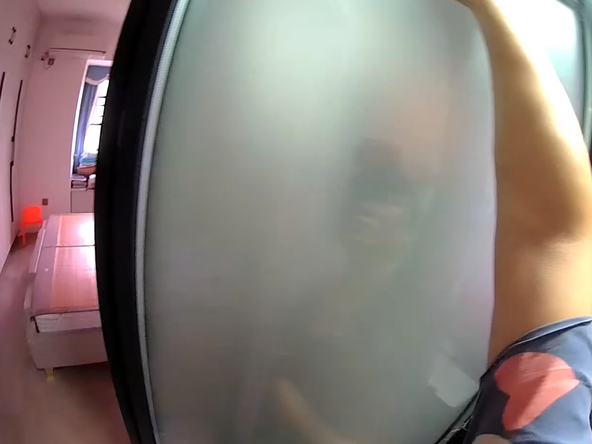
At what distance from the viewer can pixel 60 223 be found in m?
2.25

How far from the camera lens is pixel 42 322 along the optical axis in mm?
1178

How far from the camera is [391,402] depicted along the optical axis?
50.8 centimetres

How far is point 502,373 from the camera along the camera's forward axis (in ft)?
0.43

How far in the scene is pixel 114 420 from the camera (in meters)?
1.01

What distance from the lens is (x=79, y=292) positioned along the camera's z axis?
141.9 cm

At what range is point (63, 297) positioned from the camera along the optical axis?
1.34m

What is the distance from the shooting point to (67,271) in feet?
5.14

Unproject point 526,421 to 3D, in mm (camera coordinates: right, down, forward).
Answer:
(132, 110, 98)

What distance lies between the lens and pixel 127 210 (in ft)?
1.22
